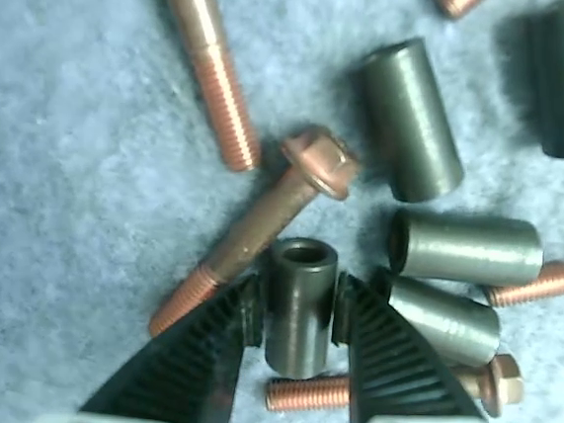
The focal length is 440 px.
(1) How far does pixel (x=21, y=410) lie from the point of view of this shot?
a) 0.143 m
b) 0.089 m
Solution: a)
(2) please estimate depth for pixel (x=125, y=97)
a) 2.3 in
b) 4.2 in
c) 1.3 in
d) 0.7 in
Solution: b)
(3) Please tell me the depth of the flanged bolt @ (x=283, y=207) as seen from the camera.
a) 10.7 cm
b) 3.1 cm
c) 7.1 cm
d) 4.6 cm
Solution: a)
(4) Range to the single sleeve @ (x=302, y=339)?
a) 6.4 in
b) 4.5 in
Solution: b)
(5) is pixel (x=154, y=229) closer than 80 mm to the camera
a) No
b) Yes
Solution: a)
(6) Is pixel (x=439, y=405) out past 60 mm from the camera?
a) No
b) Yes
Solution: b)
